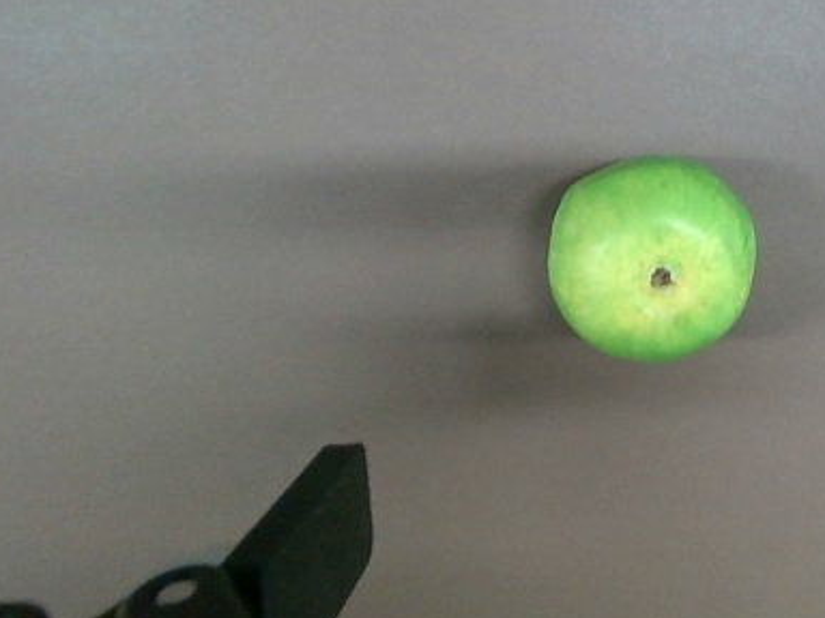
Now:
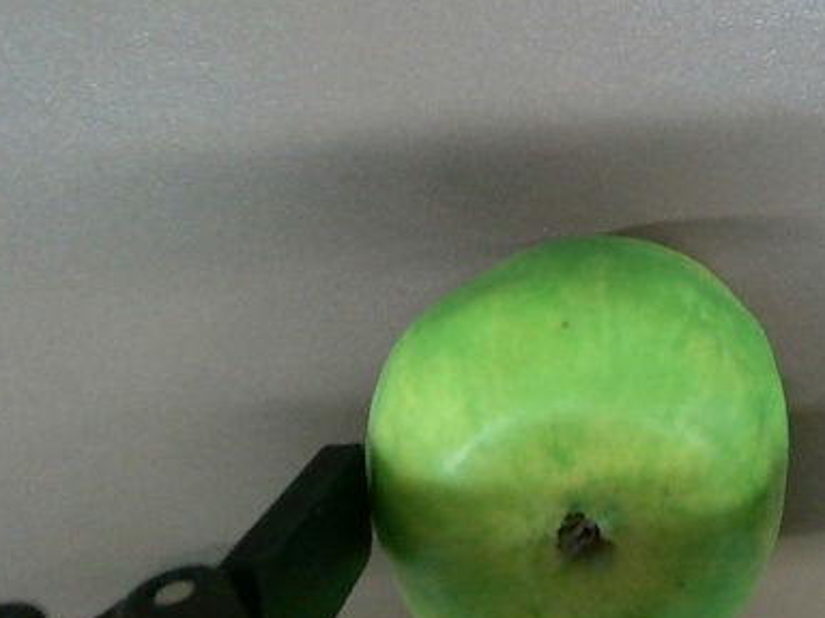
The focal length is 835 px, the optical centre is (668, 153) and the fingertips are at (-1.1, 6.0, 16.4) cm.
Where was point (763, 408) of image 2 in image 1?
[746, 236]
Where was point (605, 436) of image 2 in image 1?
[679, 231]
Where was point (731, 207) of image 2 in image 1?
[735, 148]
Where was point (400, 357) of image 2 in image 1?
[576, 197]
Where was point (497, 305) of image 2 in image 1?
[629, 174]
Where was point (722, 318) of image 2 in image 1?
[731, 194]
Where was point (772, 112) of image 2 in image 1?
[760, 103]
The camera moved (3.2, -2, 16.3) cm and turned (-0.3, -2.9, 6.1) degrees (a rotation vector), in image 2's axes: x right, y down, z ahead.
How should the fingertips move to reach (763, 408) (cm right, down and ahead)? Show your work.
In image 1: (746, 236)
Lens distortion: small
With the camera's turn undone = (746, 236) rotated by (0.3, 2.9, -6.1) degrees = (797, 221)
Disparity in y = 221 − 408 = -187 px
Pixels from centre = 221 − 153 = 68 px
Depth = (focal length × move down − pixels from centre × move ahead) / disparity = (835 × (-2) − 68 × 16.3) / (-187) = (-1670 − 1108.4) / (-187) = -2778.4 / (-187) = 14.9 cm
Right of the camera = (x − centre x) × depth / focal length = (763 − 668) × 14.9 / 835 = 1.7 cm
Down from the camera = (y − centre y) × depth / focal length = (408 − 153) × 14.9 / 835 = 4.6 cm
Offset = (right, down, depth) − fingertips = (1.7, 4.6, 14.9) − (-1.1, 6.0, 16.4) = (2.8, -1.4, -1.5) cm
Between the fingers? maybe
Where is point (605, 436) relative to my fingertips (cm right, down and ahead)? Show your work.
In image 1: (679, 231)
Lens distortion: small
With the camera's turn undone = (679, 231) rotated by (0.3, 2.9, -6.1) degrees = (729, 223)
Disparity in y = 223 − 436 = -213 px
Pixels from centre = 223 − 153 = 70 px
Depth = (focal length × move down − pixels from centre × move ahead) / disparity = (835 × (-2) − 70 × 16.3) / (-213) = (-1670 − 1141) / (-213) = -2811 / (-213) = 13.2 cm
Right of the camera = (x − centre x) × depth / focal length = (605 − 668) × 13.2 / 835 = -1.0 cm
Down from the camera = (y − centre y) × depth / focal length = (436 − 153) × 13.2 / 835 = 4.5 cm
Offset = (right, down, depth) − fingertips = (-1.0, 4.5, 13.2) − (-1.1, 6.0, 16.4) = (0.1, -1.5, -3.2) cm
Between the fingers? no
